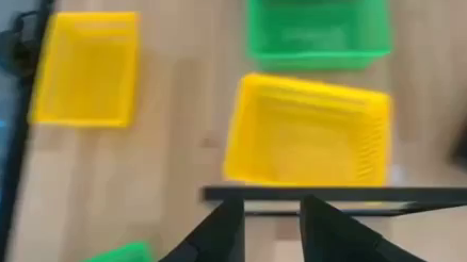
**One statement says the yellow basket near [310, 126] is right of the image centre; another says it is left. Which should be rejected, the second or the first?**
the second

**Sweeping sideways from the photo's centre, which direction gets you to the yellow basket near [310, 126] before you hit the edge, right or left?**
right

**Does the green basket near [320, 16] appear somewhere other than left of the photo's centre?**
yes

